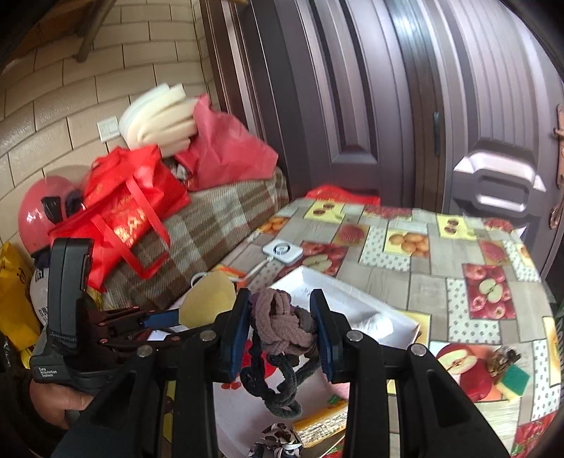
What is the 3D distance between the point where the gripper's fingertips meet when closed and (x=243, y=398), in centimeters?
22.7

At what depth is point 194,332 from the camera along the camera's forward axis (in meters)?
0.156

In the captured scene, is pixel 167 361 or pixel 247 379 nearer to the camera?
pixel 167 361

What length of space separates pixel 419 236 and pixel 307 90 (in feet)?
2.447

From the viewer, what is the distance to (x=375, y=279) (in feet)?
1.318

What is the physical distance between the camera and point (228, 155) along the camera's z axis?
2.043ft

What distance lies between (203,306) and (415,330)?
282mm

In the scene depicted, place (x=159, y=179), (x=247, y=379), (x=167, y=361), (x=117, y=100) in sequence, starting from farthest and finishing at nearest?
(x=117, y=100) → (x=159, y=179) → (x=247, y=379) → (x=167, y=361)

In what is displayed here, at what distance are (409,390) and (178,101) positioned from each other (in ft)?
2.418

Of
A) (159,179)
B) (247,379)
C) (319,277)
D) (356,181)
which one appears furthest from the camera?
(356,181)

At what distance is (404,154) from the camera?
0.683 meters

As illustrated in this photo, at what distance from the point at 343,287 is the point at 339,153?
0.704m

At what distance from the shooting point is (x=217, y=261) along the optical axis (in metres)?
0.668

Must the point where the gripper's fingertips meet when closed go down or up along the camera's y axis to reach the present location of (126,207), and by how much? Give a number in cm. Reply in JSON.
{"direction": "up", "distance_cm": 11.1}

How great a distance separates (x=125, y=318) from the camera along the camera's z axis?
0.539 feet

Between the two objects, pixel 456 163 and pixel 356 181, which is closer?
pixel 456 163

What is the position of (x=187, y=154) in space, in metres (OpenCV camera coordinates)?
(-0.319, -0.292, 0.666)

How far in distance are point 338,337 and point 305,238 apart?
19.52 inches

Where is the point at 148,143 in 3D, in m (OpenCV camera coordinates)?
(-0.382, -0.277, 0.503)

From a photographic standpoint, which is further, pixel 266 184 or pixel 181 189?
pixel 266 184

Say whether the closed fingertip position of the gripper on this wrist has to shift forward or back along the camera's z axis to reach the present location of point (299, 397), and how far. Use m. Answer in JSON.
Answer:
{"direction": "forward", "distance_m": 0.104}

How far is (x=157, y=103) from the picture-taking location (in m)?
0.460

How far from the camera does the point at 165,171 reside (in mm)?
510

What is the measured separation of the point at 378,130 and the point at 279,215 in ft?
1.714

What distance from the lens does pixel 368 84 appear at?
0.624m

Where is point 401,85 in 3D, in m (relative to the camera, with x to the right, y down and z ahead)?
(0.433, -0.544, 0.537)

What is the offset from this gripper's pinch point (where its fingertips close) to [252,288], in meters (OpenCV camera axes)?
(-0.059, 0.070, 0.322)
